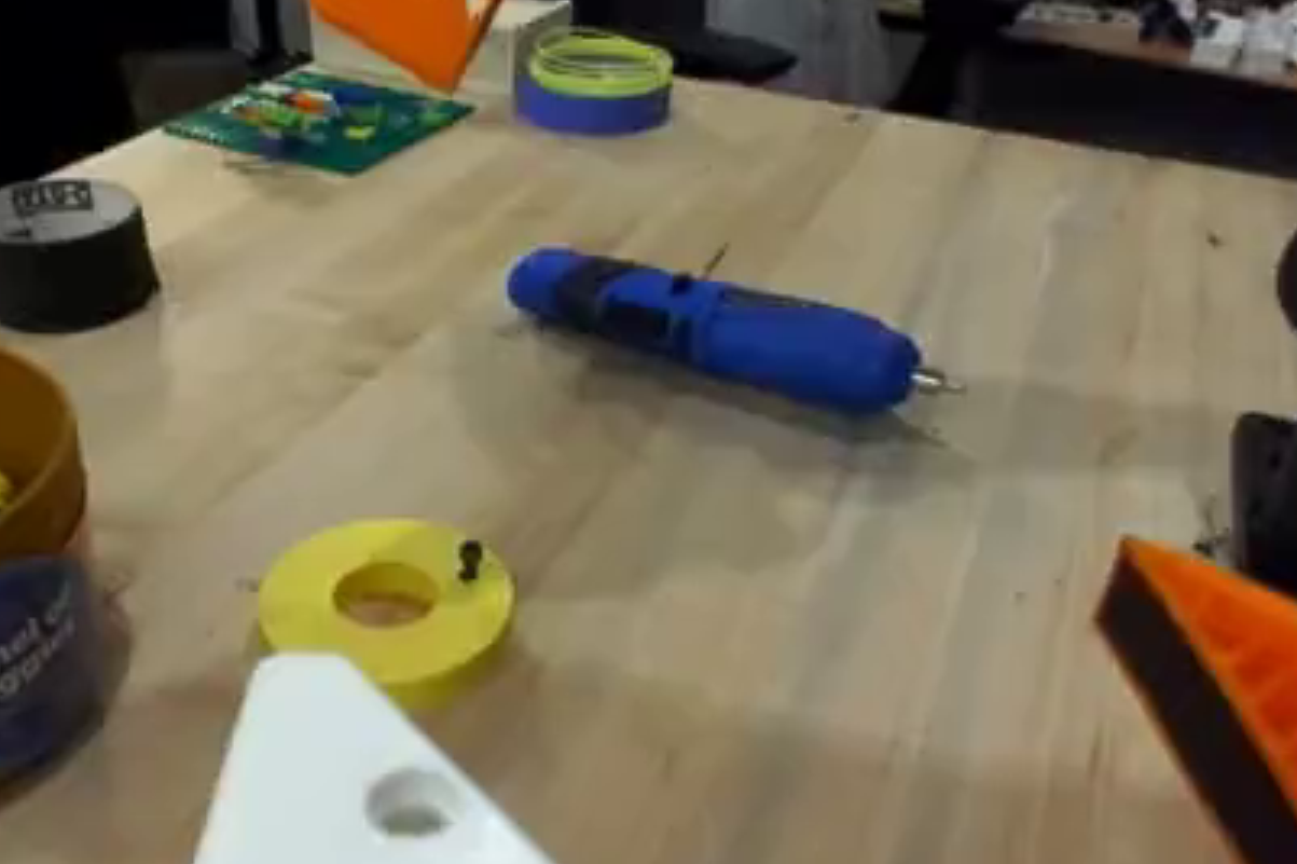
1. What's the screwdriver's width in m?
0.043
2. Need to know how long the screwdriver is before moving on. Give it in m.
0.229
